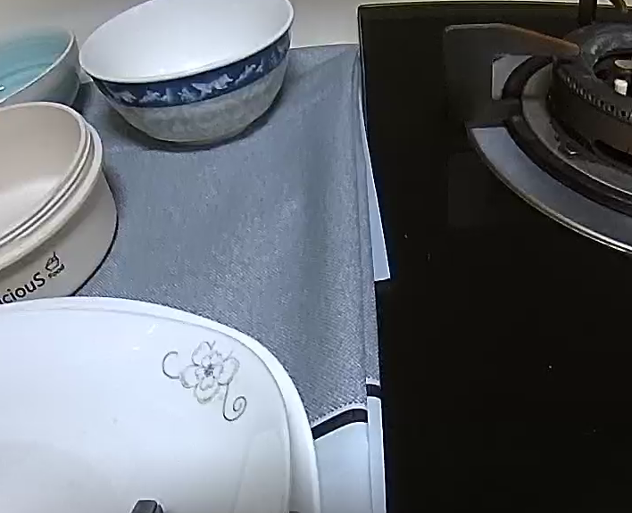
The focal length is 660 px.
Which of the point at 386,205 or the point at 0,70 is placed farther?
the point at 0,70

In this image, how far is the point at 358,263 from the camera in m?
0.263

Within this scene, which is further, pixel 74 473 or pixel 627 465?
pixel 627 465

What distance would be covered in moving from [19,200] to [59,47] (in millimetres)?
119

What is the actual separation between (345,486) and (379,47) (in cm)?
31.6

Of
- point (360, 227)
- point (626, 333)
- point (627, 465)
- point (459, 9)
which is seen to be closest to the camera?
point (627, 465)

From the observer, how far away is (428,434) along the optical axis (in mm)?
222

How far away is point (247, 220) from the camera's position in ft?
1.026

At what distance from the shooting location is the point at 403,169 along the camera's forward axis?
0.329 meters

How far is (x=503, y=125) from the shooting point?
34.3 cm

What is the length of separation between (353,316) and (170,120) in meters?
0.162

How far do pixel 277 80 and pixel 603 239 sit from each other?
0.612 ft

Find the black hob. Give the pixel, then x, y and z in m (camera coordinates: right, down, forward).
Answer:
[628,339], at (0.124, 0.028, 0.243)

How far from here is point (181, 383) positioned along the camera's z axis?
171 mm

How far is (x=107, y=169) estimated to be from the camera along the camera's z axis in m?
0.362

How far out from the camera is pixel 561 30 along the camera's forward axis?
42.9 cm

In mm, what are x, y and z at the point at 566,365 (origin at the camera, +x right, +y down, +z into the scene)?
(95, 37, 237)

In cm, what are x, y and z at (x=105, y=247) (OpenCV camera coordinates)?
(-9.9, -0.6, 30.6)
